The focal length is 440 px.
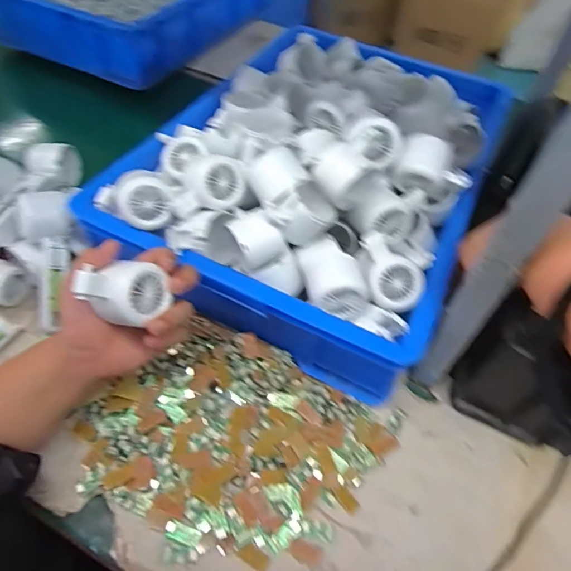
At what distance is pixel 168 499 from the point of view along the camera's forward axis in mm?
420

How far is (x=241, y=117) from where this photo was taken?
56.6 centimetres

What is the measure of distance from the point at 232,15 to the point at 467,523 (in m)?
1.102

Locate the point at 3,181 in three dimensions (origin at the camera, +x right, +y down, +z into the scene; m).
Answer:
(-0.358, -0.132, 0.557)

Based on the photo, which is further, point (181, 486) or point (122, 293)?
point (181, 486)

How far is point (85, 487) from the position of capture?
1.390 feet

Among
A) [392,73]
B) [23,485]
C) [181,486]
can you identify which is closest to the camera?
[23,485]

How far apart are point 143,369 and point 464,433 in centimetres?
36.3

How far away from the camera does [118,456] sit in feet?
1.454

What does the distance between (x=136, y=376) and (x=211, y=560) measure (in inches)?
7.81

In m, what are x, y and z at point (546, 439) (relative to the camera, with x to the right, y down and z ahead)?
(0.280, 0.164, 0.470)

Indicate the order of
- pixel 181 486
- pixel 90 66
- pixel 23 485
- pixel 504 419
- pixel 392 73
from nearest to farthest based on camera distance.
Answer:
pixel 23 485 → pixel 181 486 → pixel 504 419 → pixel 392 73 → pixel 90 66

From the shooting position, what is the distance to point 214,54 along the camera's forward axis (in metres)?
1.066

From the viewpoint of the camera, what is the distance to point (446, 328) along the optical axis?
427mm

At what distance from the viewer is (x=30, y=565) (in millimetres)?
398

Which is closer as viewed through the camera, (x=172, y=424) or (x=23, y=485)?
(x=23, y=485)

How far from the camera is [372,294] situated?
0.448 m

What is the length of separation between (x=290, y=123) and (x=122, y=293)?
12.11 inches

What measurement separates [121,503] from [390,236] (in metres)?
0.383

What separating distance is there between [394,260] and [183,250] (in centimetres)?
22.1

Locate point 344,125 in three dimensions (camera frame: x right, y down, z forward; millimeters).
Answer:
(73, -197, 543)

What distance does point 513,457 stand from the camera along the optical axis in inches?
18.65

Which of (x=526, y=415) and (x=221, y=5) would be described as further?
(x=221, y=5)
